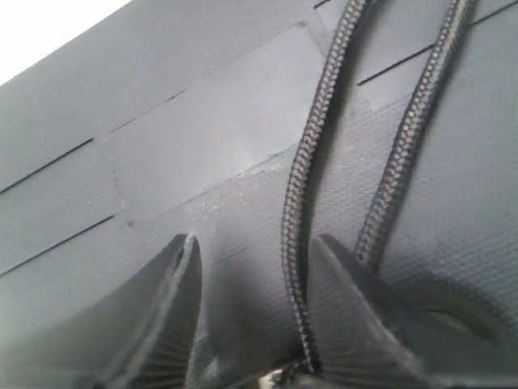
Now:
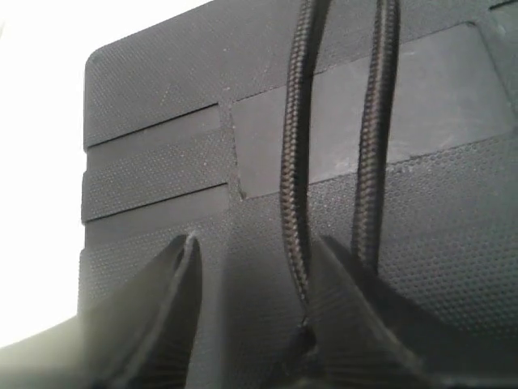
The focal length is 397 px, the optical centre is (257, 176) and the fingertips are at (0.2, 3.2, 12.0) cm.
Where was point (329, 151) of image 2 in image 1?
[201, 166]
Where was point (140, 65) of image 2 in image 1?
[10, 117]
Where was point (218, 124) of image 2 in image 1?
[95, 159]
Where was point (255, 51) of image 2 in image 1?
[122, 79]
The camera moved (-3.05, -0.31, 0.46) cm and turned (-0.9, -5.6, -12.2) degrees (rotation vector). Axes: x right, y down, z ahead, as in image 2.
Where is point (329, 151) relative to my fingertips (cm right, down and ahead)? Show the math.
In image 1: (201, 166)
Lens distortion: small
Without the rotation = (201, 166) rotated by (0.9, 5.6, 12.2) degrees = (244, 152)
Disparity in x = 244 − 329 = -85 px
Pixels from centre = 244 − 257 = -13 px
Depth = (focal length × move right − pixels from centre × move ahead) / disparity = (397 × (-3.05) − (-13) × 0.46) / (-85) = (-1210.85 − (-5.98)) / (-85) = -1204.87 / (-85) = 14.2 cm
Right of the camera = (x − centre x) × depth / focal length = (329 − 257) × 14.2 / 397 = 2.6 cm
Down from the camera = (y − centre y) × depth / focal length = (151 − 176) × 14.2 / 397 = -0.9 cm
Offset = (right, down, depth) − fingertips = (2.6, -0.9, 14.2) − (0.2, 3.2, 12.0) = (2.4, -4.1, 2.2) cm
Between the fingers? no
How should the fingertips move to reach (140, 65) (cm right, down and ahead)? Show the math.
In image 1: (10, 117)
Lens distortion: small
Without the rotation = (10, 117) rotated by (0.9, 5.6, 12.2) degrees = (77, 69)
Disparity in x = 77 − 140 = -63 px
Pixels from centre = 77 − 257 = -180 px
Depth = (focal length × move right − pixels from centre × move ahead) / disparity = (397 × (-3.05) − (-180) × 0.46) / (-63) = (-1210.85 − (-82.8)) / (-63) = -1128.05 / (-63) = 17.9 cm
Right of the camera = (x − centre x) × depth / focal length = (140 − 257) × 17.9 / 397 = -5.3 cm
Down from the camera = (y − centre y) × depth / focal length = (65 − 176) × 17.9 / 397 = -5.0 cm
Offset = (right, down, depth) − fingertips = (-5.3, -5.0, 17.9) − (0.2, 3.2, 12.0) = (-5.5, -8.2, 5.9) cm
Between the fingers? no
